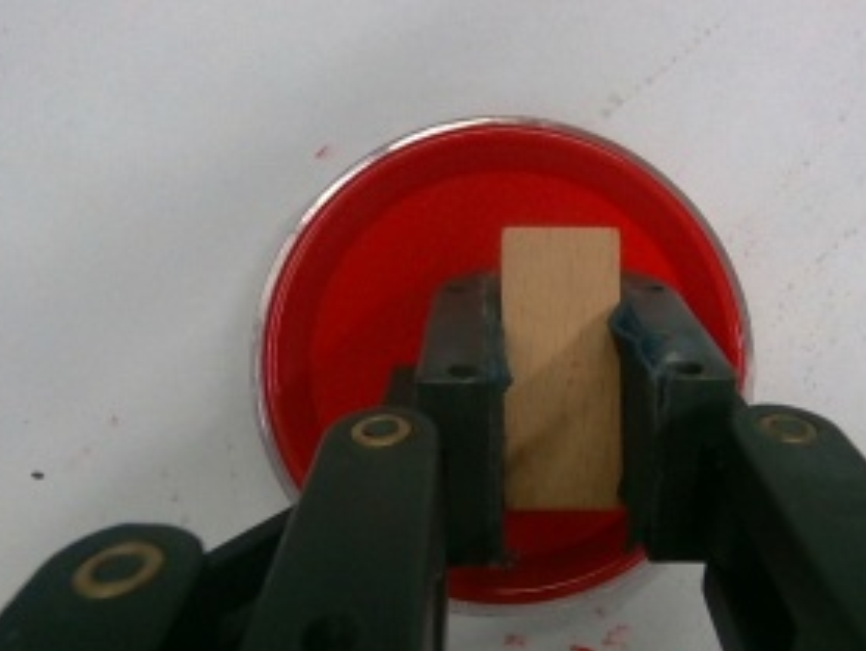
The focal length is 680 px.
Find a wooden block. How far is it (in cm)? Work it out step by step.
Position in the image: (556, 260)
Edge pixels: (560, 228), (560, 506)
Apparent size = 506 - 228 = 278 px
True size ≈ 4.0 cm
Distance from the camera = focal length * true size / apparent size = 680 * 4.0 / 278 = 9.8 cm
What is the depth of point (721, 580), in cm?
8.0
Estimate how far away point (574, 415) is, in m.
0.10
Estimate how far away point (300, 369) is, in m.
0.11
